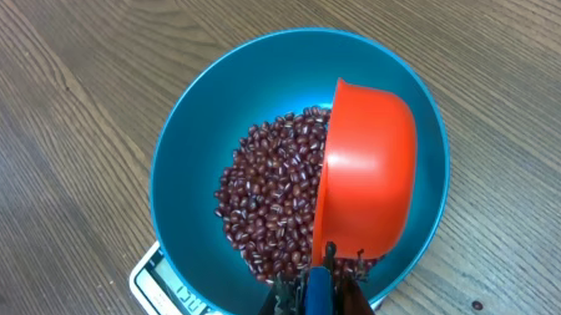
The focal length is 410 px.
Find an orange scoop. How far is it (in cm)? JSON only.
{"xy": [370, 150], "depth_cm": 12.0}
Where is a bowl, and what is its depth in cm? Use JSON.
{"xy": [273, 77], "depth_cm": 27.3}
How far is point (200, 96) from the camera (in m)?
0.253
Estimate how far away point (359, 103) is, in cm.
12.8
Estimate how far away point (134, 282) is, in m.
0.306
